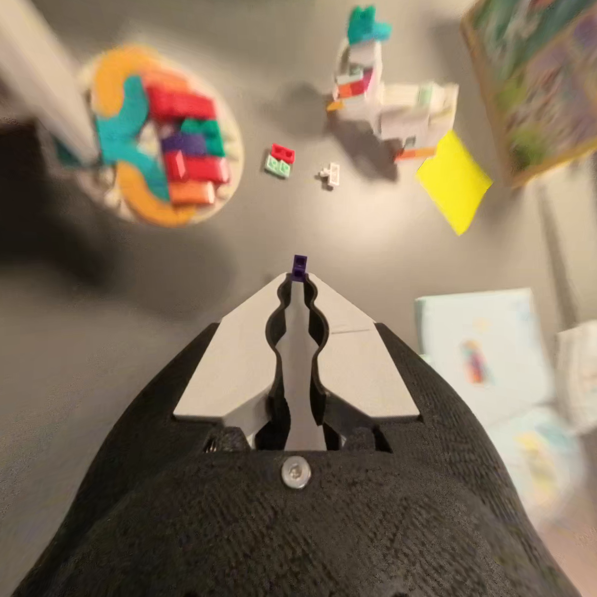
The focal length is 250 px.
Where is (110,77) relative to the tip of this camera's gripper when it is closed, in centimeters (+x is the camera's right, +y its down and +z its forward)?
(-6.6, -6.5, -6.4)

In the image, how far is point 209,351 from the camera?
83 mm

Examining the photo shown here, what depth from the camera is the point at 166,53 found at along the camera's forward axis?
15.0 centimetres

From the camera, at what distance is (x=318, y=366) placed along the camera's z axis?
78mm

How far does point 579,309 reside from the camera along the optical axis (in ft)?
1.10

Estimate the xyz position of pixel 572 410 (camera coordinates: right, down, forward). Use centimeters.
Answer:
(33.3, 13.7, 30.4)

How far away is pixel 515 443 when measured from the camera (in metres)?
0.23

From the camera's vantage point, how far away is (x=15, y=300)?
0.11m

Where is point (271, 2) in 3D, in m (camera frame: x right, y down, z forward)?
(-0.020, -0.217, 0.183)

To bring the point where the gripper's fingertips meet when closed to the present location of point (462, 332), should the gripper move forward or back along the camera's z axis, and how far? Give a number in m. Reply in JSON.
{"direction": "forward", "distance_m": 0.077}

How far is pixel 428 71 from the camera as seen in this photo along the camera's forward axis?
249mm

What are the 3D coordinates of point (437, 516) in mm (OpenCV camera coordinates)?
(24, 38, 44)

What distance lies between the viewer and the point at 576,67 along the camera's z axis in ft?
0.73

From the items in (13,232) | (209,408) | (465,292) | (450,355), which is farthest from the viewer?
(465,292)

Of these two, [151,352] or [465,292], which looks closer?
[151,352]

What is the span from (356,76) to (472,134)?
0.19 meters

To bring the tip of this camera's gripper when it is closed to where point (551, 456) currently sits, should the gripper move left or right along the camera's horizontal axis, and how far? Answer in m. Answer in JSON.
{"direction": "right", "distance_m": 0.242}

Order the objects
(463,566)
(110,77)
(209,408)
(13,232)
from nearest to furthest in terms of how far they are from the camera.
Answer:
(463,566)
(209,408)
(110,77)
(13,232)

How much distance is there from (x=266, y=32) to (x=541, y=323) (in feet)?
1.30

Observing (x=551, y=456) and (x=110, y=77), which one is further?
(x=551, y=456)

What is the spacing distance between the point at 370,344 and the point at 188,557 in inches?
2.68

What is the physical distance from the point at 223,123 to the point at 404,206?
169mm

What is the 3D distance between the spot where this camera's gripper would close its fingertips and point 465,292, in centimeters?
18.6

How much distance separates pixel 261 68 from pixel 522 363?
14.03 inches

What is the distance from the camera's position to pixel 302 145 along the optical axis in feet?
0.60

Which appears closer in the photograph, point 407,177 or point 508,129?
point 407,177

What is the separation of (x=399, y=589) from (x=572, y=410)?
42.5 cm
